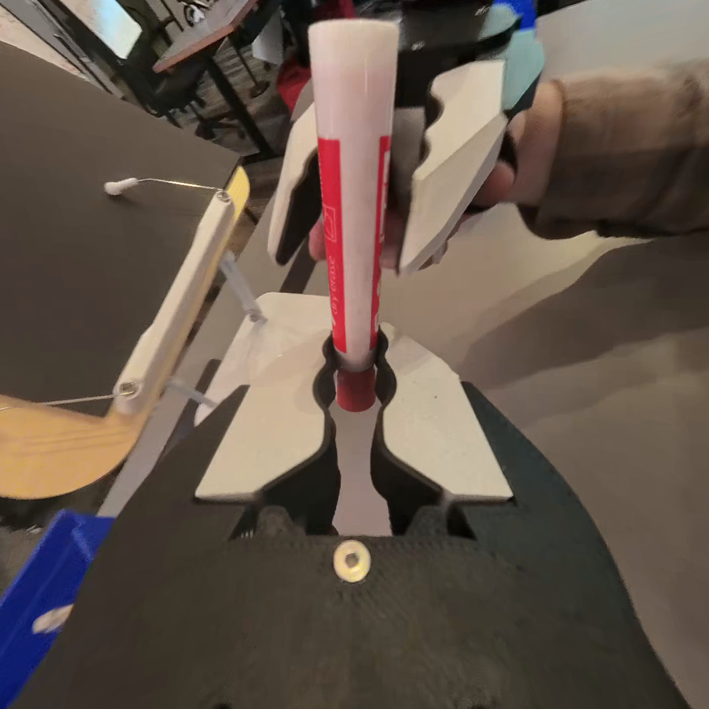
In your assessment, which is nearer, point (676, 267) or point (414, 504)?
point (414, 504)

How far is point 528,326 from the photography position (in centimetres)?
29.6

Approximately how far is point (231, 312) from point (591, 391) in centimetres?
48.3

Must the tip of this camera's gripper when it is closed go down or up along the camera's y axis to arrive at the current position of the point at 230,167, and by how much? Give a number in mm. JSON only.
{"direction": "up", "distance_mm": 185}

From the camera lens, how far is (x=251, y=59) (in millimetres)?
3559

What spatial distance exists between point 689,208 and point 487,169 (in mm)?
236

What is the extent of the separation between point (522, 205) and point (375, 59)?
0.24 meters

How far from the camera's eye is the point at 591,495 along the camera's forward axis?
0.23m

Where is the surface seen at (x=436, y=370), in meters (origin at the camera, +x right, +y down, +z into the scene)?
(0.027, 0.005, 0.099)

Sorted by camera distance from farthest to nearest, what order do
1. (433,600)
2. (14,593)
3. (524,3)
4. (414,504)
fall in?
(524,3) → (14,593) → (414,504) → (433,600)

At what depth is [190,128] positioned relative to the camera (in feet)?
11.08

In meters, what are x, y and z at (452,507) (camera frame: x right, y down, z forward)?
(0.020, 0.032, 0.062)

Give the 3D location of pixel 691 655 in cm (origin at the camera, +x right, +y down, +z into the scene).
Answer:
(20.1, 18.0, 17.8)

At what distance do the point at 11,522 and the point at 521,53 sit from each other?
240.0 centimetres

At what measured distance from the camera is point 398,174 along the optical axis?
0.451 ft

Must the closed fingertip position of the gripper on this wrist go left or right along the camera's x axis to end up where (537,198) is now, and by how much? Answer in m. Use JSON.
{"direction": "right", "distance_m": 0.138}

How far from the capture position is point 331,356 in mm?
120

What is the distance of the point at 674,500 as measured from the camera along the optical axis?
207 millimetres

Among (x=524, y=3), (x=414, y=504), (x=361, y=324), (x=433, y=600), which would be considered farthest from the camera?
(x=524, y=3)

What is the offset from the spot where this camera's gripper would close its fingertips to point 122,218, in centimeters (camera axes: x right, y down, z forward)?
(-20.0, -10.6, 11.2)

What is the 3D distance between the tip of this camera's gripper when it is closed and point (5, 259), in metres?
0.27

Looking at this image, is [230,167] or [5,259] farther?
[230,167]

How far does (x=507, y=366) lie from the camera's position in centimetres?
28.8

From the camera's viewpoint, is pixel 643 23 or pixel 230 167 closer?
pixel 230 167

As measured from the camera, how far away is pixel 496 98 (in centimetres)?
10.0

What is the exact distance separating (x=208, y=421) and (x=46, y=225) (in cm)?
28.1

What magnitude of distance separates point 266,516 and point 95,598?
0.03 m
